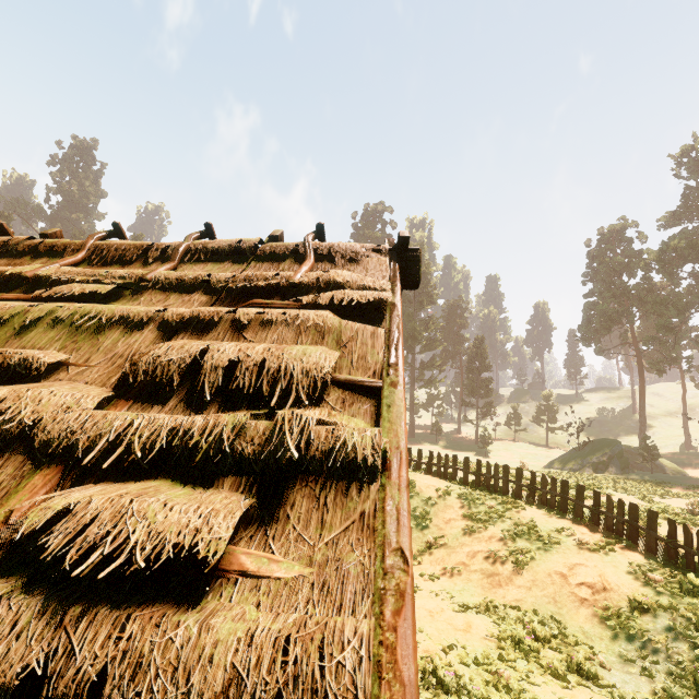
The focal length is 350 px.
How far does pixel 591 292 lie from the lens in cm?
4469

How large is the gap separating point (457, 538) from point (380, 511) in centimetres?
1403

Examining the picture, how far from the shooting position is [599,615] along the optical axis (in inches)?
362

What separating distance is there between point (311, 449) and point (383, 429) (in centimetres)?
54

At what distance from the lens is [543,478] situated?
1475 cm

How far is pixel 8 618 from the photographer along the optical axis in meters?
1.32

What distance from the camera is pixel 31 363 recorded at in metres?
2.90

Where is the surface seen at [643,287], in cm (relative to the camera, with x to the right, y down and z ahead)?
(3469, -727, 4119)

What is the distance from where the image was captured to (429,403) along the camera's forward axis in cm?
6725

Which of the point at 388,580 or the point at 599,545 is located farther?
the point at 599,545

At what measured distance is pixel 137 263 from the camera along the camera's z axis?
5.36 meters

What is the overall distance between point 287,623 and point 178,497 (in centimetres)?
83

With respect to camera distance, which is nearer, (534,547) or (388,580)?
(388,580)

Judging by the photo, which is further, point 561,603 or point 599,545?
point 599,545

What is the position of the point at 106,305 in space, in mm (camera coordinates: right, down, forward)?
(-2647, -482, 3807)

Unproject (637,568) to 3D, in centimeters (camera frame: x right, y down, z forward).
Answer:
(854, 650, 1038)

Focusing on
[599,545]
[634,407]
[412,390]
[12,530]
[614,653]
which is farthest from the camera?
[634,407]

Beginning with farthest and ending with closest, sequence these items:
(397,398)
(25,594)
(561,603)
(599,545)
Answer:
(599,545) → (561,603) → (397,398) → (25,594)

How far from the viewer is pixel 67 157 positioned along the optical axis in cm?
6794

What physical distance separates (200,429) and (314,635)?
129cm

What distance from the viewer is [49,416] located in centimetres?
239

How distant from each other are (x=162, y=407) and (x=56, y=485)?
74 centimetres

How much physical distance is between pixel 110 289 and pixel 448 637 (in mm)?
10500
